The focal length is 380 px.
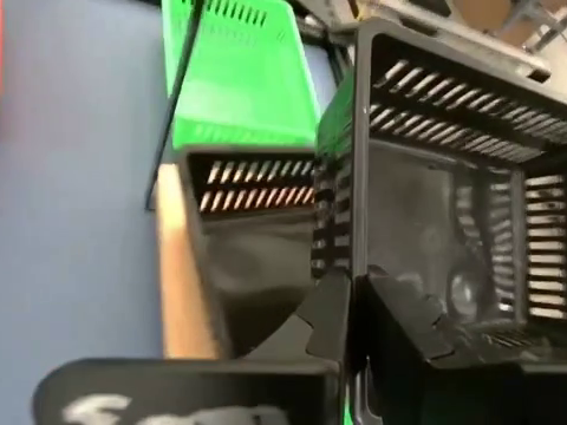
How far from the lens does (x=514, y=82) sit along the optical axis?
0.453ft

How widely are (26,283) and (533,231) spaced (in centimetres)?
27.5

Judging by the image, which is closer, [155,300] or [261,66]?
[155,300]

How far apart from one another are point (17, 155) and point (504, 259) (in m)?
0.291

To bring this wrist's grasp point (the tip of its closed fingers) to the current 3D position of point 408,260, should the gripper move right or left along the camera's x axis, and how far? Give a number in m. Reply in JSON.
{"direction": "right", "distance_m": 0.037}

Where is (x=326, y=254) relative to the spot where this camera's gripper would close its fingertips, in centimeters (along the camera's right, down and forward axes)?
(-0.5, -0.6, 1.8)

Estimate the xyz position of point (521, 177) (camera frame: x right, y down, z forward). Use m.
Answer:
(0.131, -0.019, 0.199)

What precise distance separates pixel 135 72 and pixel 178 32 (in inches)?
1.87

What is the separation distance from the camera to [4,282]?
0.215 metres

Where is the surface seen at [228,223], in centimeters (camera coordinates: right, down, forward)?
(-3.2, 0.7, 23.2)

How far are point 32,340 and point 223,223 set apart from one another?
4.54 inches

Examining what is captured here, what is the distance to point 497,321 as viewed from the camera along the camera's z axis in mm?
181

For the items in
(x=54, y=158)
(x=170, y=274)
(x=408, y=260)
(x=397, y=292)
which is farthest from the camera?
(x=54, y=158)

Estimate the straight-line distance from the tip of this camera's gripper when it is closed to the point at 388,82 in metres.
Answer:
0.079

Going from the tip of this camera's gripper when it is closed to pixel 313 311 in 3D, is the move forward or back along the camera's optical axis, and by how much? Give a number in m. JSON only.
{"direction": "back", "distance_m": 0.033}

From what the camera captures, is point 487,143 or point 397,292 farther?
point 487,143

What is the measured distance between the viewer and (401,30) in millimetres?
122

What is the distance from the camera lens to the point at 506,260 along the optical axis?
189mm

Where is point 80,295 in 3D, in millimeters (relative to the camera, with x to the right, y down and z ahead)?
(-115, 48, 227)

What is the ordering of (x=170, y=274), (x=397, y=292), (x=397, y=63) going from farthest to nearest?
(x=170, y=274), (x=397, y=63), (x=397, y=292)

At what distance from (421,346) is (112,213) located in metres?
0.238

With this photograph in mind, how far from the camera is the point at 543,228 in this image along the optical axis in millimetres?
186

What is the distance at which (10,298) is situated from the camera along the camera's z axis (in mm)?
213

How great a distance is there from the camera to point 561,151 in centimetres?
18.2

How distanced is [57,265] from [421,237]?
203 millimetres

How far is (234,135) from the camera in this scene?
10.78 inches

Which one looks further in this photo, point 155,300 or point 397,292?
point 155,300
